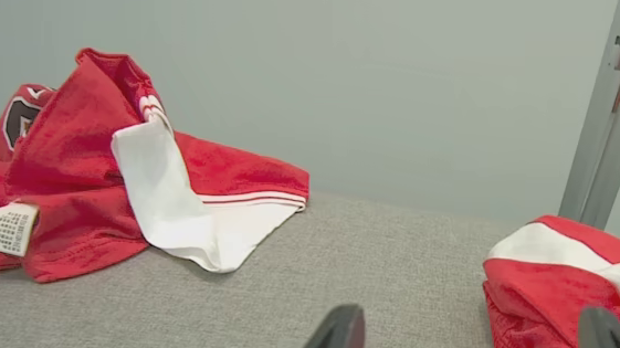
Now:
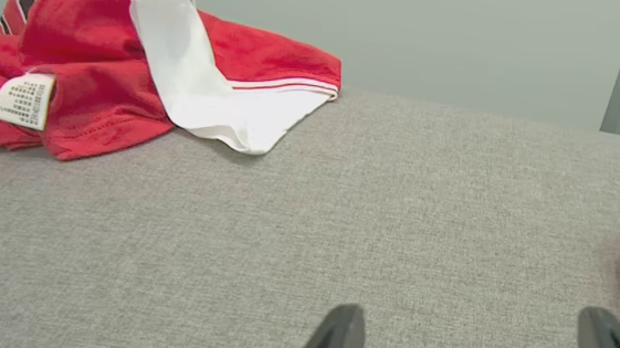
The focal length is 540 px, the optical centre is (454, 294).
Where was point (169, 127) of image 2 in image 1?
[144, 246]
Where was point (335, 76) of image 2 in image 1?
[303, 188]
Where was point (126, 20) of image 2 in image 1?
[107, 153]
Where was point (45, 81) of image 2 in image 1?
[29, 211]
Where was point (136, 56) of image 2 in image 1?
[116, 184]
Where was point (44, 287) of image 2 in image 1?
out of view
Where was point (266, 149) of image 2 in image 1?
[236, 266]
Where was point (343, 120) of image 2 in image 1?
[309, 232]
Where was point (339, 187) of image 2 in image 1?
[304, 302]
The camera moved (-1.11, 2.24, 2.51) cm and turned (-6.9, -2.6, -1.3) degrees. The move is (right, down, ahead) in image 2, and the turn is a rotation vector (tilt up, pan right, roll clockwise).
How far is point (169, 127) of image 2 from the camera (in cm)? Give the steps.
Match in image 1: (144, 246)
Lens distortion: small
With the camera's turn undone = (144, 246) rotated by (6.9, 2.6, 1.3) degrees = (172, 175)
Disparity in y = 175 - 127 = 48 px
Pixels from centre = 175 - 294 = -119 px
Depth = (focal length * move down - pixels from centre * move ahead) / disparity = (540 * 2.24 - (-119) * 2.51) / 48 = (1209.6 - (-298.69)) / 48 = 1508.29 / 48 = 31.4 cm
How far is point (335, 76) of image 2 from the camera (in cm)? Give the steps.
Match in image 1: (303, 188)
Lens distortion: small
With the camera's turn undone = (303, 188) rotated by (6.9, 2.6, 1.3) degrees = (328, 117)
Disparity in y = 117 - 76 = 41 px
Pixels from centre = 117 - 294 = -177 px
Depth = (focal length * move down - pixels from centre * move ahead) / disparity = (540 * 2.24 - (-177) * 2.51) / 41 = (1209.6 - (-444.27)) / 41 = 1653.87 / 41 = 40.3 cm
